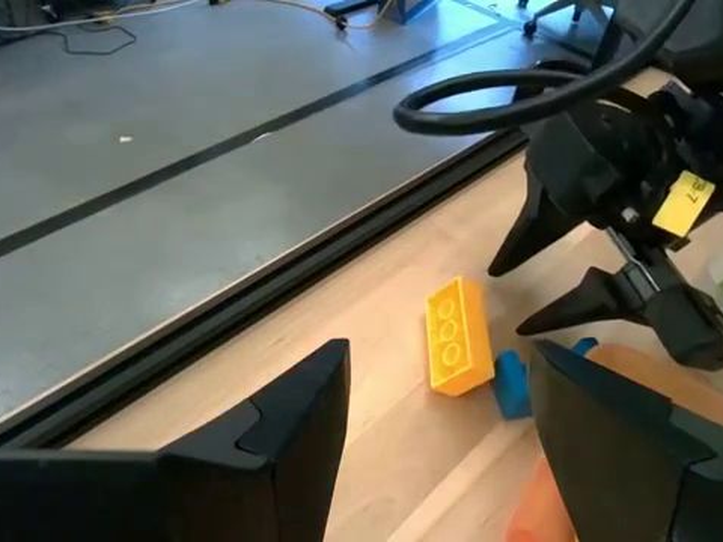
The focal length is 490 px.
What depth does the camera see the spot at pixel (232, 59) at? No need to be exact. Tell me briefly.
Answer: About 2277 mm.
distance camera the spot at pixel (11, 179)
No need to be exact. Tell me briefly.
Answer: Approximately 1687 mm.
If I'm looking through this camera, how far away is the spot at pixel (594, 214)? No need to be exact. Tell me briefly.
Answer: The depth is 220 mm.
